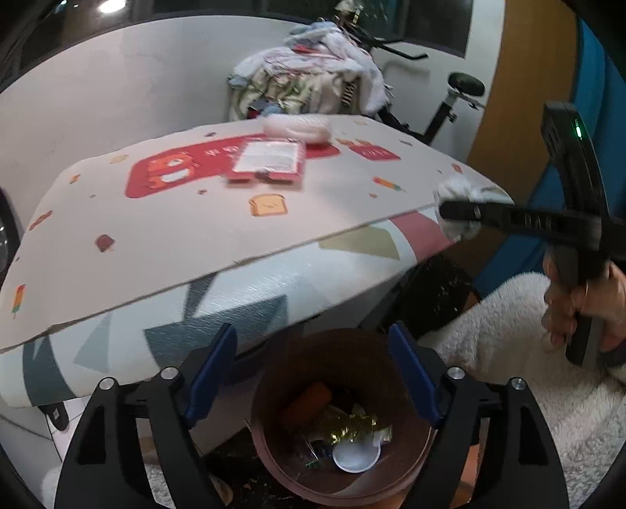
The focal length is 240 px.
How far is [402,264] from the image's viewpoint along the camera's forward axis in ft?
0.791

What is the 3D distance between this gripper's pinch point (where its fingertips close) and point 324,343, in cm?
22.4

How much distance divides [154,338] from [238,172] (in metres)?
0.230

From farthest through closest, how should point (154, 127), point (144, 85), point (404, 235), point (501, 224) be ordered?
point (154, 127), point (144, 85), point (404, 235), point (501, 224)

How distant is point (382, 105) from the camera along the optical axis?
0.859m

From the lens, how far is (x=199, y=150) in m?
0.382

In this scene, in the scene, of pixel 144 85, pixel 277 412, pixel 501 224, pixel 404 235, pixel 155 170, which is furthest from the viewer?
pixel 144 85

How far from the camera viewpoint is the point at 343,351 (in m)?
0.367

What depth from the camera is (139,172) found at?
1.028 ft

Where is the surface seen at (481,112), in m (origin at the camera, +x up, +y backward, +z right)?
(0.818, -0.898, 0.943)

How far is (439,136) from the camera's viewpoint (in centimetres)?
118.0

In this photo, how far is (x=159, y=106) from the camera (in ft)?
2.652

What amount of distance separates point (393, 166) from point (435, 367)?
1.292 feet

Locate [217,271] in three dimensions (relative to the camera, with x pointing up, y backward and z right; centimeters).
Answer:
(-1.0, -19.4, -7.9)

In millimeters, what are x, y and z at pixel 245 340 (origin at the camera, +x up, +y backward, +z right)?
(-60, -168, -49)

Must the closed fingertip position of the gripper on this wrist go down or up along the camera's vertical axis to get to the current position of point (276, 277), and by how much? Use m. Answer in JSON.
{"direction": "up", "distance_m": 0.020}

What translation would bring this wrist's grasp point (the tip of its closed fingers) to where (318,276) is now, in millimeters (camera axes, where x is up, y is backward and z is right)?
(21, -78, 6)

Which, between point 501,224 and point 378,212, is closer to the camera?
point 501,224

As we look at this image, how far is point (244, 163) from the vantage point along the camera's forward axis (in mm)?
312

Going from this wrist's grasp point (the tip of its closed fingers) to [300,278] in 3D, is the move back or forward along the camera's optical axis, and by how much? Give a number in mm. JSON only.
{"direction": "forward", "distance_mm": 73}

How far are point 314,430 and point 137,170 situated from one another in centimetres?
57.9

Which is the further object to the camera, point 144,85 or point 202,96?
point 202,96

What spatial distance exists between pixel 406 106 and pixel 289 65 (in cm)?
83.2

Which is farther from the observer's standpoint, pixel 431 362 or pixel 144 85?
pixel 144 85

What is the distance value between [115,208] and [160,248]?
137 millimetres

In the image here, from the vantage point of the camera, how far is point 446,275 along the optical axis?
3.005ft

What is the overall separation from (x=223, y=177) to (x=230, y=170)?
0.018 m
